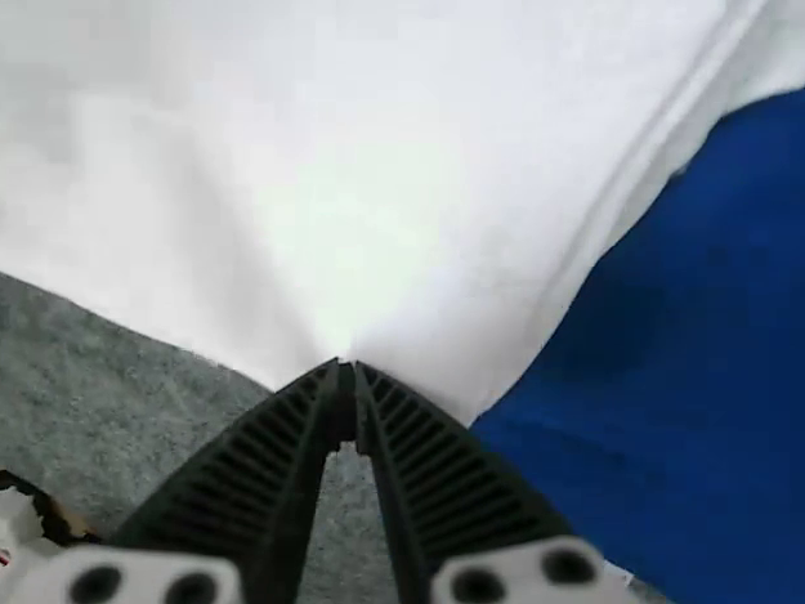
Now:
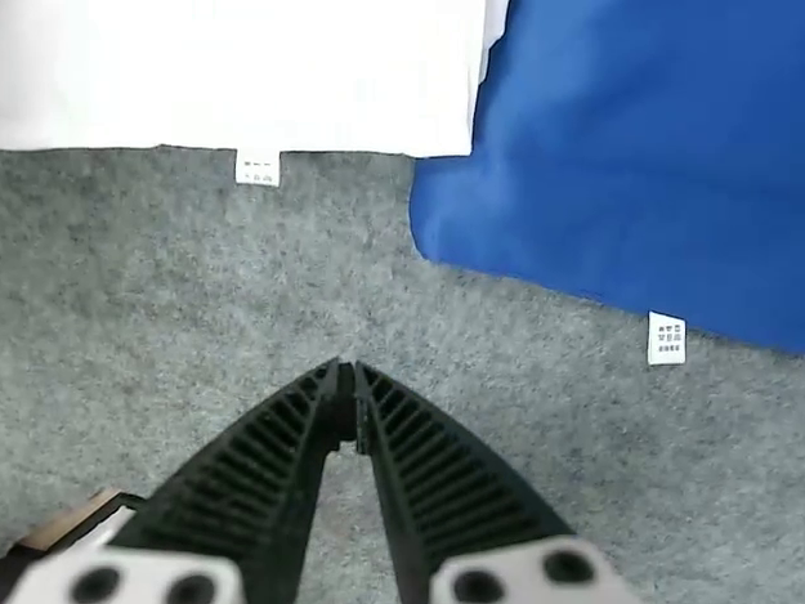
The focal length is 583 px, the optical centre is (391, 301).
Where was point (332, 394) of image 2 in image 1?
on the gripper
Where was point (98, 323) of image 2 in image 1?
[14, 339]
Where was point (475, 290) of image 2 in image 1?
hidden
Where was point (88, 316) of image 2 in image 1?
[4, 329]
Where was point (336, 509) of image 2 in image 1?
hidden
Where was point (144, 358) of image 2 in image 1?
[58, 385]
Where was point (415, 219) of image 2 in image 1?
hidden
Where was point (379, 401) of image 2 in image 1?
on the gripper
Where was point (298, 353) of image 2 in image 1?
hidden
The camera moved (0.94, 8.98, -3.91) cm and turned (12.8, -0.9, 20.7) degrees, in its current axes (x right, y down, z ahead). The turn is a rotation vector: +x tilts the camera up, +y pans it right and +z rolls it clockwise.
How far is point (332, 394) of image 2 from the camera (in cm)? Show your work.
Same point in image 1: it moves with the camera, so can't triangulate
Depth by eye ≈ 12.2 cm
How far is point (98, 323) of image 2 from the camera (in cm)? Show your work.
Same point in image 1: (14, 339)
Lens distortion: small
With the camera's turn undone = (14, 339) rotated by (-12.8, 0.9, -20.7) degrees = (66, 610)
Parallax in y = 610 - 323 = 287 px
Pixels from centre = 610 - 301 = 309 px
Depth = (focal length * move down - pixels from centre * move ahead) / parallax = (583 * 8.98 - 309 * (-3.91)) / 287 = (5235.34 - (-1208.19)) / 287 = 6443.53 / 287 = 22.5 cm
